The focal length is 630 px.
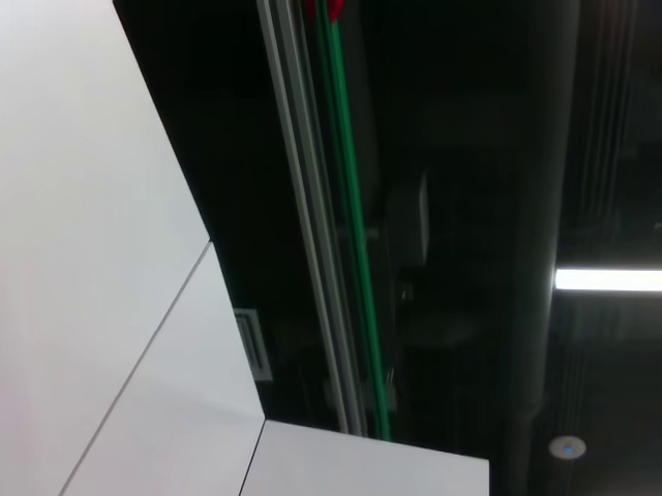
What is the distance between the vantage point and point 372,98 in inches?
102.27

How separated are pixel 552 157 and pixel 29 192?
2.404m

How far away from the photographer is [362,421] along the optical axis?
12.557 ft

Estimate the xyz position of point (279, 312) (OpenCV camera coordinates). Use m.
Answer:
(-0.247, 0.345, 3.503)

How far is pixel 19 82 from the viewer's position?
0.576 meters

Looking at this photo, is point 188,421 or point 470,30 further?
point 470,30

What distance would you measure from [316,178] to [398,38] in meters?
0.636

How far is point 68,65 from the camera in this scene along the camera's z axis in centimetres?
63.8

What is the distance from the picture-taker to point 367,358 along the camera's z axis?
349.0 centimetres

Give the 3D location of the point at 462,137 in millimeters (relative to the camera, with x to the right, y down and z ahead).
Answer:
(581, -475, 2650)

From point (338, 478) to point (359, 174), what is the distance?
79.00 inches

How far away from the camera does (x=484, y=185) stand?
2804 millimetres

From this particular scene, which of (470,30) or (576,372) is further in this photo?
(576,372)

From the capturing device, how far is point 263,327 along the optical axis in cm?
362.7

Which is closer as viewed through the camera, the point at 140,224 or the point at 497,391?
the point at 140,224

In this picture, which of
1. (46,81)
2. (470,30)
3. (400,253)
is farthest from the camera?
(400,253)

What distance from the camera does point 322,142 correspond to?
2629mm

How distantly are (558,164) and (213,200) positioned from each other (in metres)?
1.545

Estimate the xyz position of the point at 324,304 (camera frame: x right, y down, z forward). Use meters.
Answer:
(0.000, 0.263, 3.082)

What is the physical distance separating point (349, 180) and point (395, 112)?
0.350 meters

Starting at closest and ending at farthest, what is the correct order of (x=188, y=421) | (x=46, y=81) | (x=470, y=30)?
(x=46, y=81), (x=188, y=421), (x=470, y=30)

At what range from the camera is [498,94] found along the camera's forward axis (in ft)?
8.141

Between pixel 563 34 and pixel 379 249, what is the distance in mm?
1317
